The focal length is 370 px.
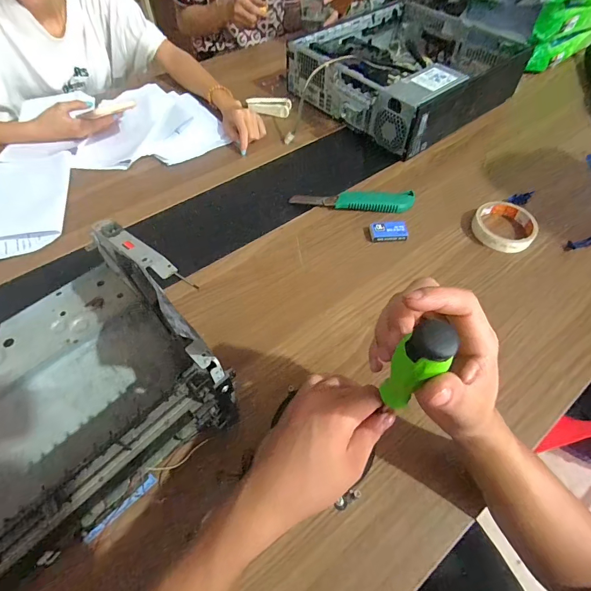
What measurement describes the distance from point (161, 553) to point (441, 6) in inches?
49.04

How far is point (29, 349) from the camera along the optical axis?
350 millimetres

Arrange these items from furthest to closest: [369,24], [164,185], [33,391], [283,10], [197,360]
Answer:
1. [283,10]
2. [369,24]
3. [164,185]
4. [33,391]
5. [197,360]

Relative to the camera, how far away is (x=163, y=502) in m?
0.356

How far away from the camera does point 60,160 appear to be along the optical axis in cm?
63.0

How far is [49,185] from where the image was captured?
1.974ft

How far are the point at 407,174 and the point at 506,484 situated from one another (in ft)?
1.665

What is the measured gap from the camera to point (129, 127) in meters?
0.690

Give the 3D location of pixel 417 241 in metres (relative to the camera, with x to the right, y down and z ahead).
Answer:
(0.186, -0.082, 0.558)

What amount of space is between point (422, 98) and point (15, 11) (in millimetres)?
755

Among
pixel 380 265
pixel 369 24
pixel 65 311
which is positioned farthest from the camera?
pixel 369 24

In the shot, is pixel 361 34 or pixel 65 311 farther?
pixel 361 34

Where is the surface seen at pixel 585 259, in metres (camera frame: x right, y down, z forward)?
(0.416, -0.052, 0.524)

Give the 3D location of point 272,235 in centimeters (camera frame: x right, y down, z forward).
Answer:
(-3.6, -9.1, 55.8)

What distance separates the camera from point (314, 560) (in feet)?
1.091

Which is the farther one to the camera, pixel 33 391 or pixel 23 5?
pixel 23 5

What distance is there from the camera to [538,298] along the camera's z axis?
0.518m

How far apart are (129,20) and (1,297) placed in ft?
2.085

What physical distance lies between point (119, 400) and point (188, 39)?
1.188 meters

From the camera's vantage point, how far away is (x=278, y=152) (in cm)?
67.2

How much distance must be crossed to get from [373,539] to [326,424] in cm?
15.6

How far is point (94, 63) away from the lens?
817 millimetres

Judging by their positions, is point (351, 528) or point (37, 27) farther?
point (37, 27)
